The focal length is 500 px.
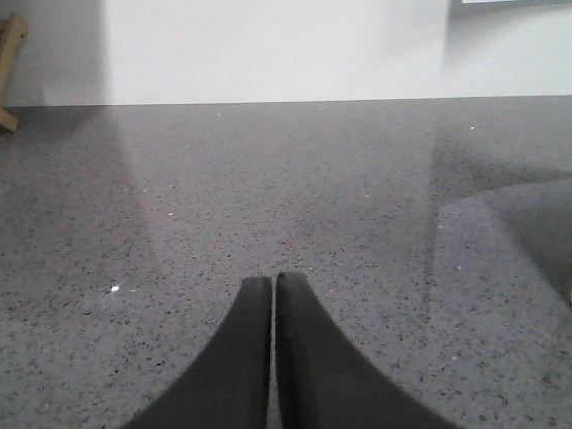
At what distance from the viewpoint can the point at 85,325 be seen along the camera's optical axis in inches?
10.88

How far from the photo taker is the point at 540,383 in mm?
235

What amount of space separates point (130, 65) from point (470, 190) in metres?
0.46

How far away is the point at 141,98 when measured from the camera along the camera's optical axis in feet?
2.17

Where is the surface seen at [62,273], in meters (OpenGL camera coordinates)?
(-0.141, -0.037, -0.320)

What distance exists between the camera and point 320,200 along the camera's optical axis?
39.8 centimetres

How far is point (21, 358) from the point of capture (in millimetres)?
256

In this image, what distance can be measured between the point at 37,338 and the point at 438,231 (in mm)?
256

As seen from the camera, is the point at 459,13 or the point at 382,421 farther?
the point at 459,13

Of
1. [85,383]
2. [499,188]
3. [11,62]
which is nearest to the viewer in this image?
[85,383]

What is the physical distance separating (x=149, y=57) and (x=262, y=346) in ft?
2.03

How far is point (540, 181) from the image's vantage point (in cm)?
42.0

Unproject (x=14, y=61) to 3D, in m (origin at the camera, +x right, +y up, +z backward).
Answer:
(-0.355, 0.200, -0.644)

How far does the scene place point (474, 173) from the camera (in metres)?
0.44

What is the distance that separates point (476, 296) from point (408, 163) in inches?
7.64

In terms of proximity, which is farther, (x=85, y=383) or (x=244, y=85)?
(x=244, y=85)

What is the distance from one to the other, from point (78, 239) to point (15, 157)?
0.21 meters

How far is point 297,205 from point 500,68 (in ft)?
1.27

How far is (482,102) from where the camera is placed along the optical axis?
621 mm

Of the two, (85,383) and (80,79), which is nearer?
(85,383)

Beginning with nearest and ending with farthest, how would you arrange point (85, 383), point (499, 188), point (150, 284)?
point (85, 383) → point (150, 284) → point (499, 188)

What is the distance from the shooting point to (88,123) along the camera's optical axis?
0.60m

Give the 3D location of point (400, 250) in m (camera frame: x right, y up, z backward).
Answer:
(0.074, -0.023, -0.334)
